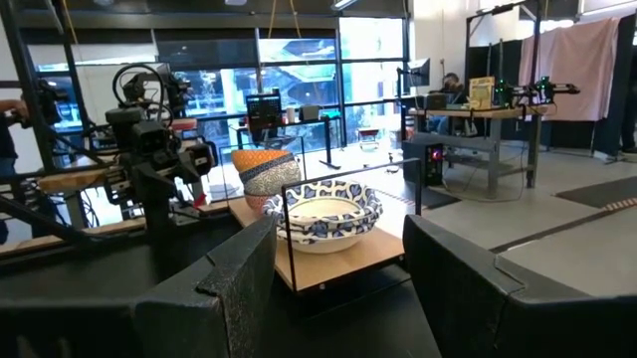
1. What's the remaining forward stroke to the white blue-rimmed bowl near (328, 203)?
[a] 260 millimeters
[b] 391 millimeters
[b]
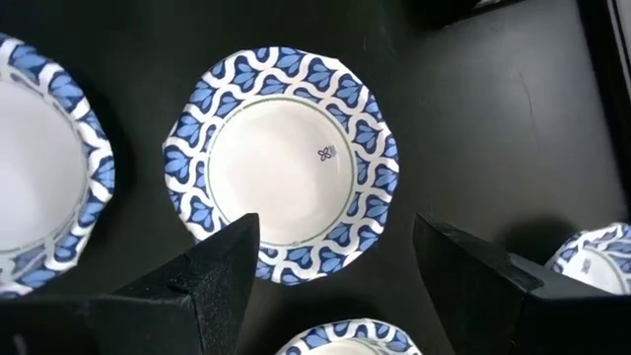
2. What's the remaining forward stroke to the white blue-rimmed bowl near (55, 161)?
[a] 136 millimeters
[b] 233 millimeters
[a]
